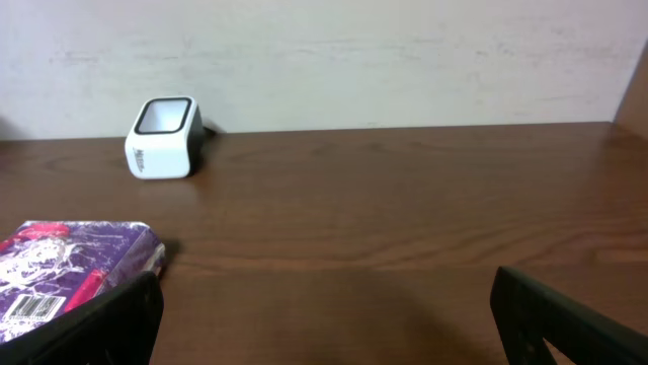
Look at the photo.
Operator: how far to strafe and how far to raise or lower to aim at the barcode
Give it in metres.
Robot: left: 0.197 and down: 0.101
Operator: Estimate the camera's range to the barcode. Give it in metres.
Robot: 0.223
